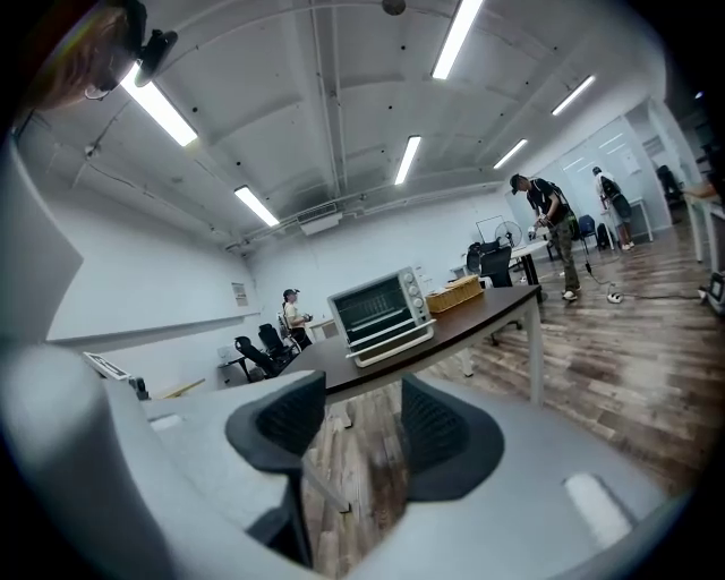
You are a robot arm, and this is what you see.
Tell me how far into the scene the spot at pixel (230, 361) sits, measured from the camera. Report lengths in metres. 2.09
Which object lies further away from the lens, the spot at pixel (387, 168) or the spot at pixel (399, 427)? spot at pixel (387, 168)
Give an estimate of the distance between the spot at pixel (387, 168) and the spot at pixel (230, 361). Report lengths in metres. 5.03
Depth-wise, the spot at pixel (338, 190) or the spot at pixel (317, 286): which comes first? spot at pixel (338, 190)
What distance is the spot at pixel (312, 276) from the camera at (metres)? 4.17
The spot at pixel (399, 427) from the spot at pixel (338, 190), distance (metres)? 4.14
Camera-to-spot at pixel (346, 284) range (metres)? 4.19
